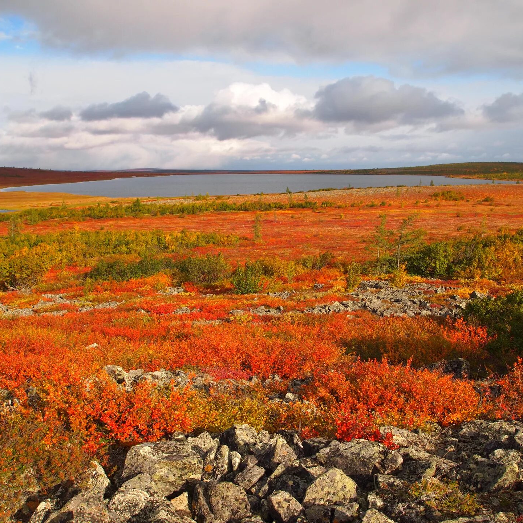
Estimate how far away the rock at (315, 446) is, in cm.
461.7
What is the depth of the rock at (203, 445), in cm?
455.1
